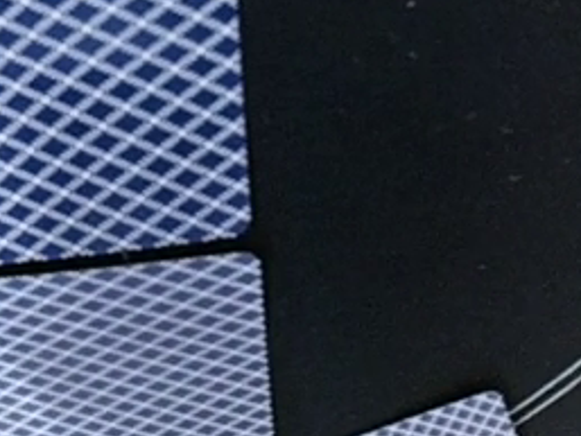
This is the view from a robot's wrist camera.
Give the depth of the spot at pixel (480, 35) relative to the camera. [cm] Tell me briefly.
Its depth is about 9.1 centimetres.

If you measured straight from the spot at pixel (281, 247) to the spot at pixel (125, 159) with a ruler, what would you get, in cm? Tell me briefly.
2.6 centimetres or so.

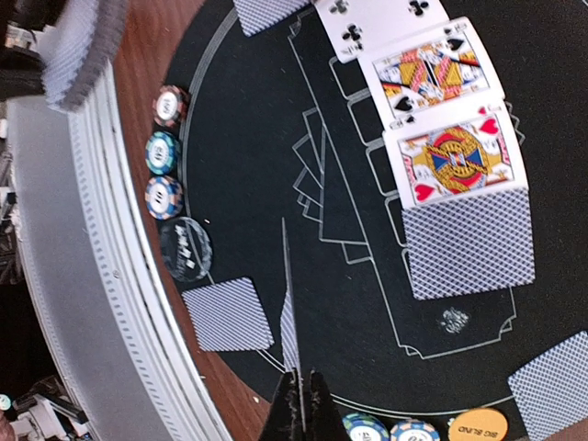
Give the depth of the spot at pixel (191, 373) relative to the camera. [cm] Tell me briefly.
Its depth is about 30.5 centimetres.

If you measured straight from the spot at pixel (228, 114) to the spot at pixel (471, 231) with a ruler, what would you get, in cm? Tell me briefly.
20.4 centimetres or so.

